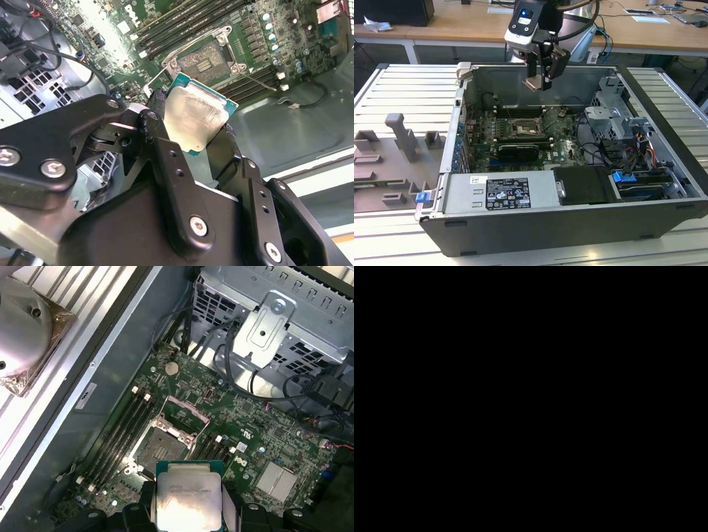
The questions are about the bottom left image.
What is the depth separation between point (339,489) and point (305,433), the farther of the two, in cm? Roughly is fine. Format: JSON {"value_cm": 5}
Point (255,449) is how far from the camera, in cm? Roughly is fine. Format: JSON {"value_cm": 33}
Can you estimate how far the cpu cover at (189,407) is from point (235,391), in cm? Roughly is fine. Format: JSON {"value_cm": 7}
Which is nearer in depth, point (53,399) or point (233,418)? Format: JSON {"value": "point (53,399)"}
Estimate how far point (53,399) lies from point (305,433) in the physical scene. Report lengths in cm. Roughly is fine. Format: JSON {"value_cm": 32}
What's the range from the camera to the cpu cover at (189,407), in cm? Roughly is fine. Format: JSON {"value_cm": 33}
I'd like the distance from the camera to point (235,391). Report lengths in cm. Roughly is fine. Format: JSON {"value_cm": 32}
